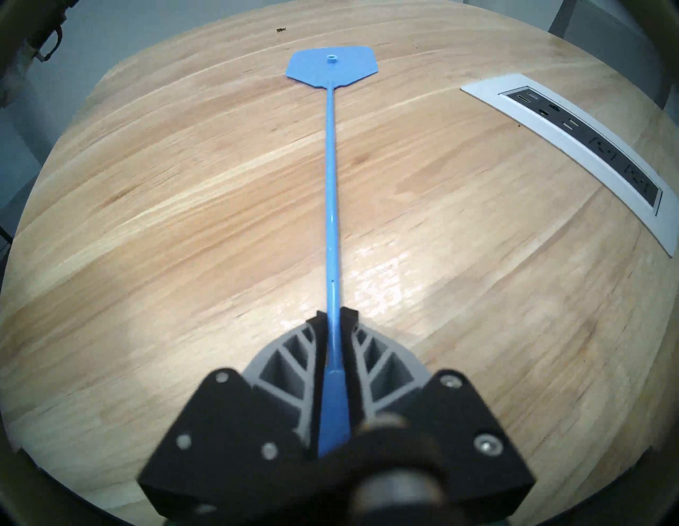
The actual distance between the point at (134, 266) and the point at (97, 371) is close to 7 cm.
In this photo, of the point at (256, 496) and the point at (306, 372), the more distant one is the point at (306, 372).
With the point at (97, 371) set to zero depth, the point at (134, 266) sits at 3 cm.
The picture puts the point at (300, 24) at a depth of 42 cm.
For the point at (397, 53) versus the point at (181, 379), the deeper object is the point at (397, 53).
The segment joining the point at (300, 24) and the point at (181, 379) has a length of 59 cm.
The vector from the point at (397, 53) to the point at (306, 372) has a length of 38 cm.
